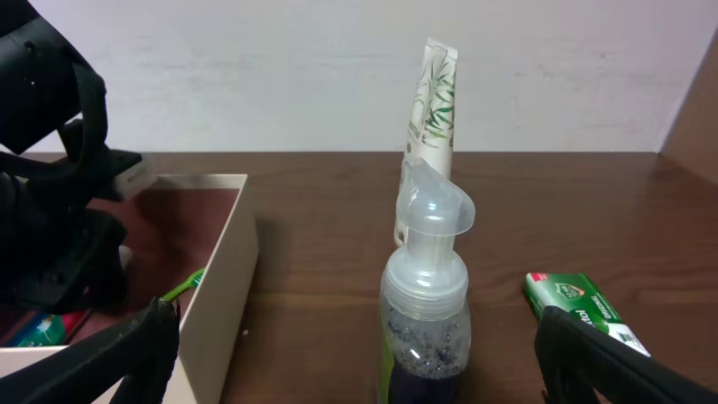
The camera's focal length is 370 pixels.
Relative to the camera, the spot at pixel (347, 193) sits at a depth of 49.9 centimeters.
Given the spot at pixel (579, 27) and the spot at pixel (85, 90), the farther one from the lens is the spot at pixel (579, 27).
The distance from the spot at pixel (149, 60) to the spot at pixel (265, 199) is 28.3 centimeters.
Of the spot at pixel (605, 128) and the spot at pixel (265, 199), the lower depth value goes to the spot at pixel (265, 199).
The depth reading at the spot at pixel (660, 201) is 48.6 centimeters.
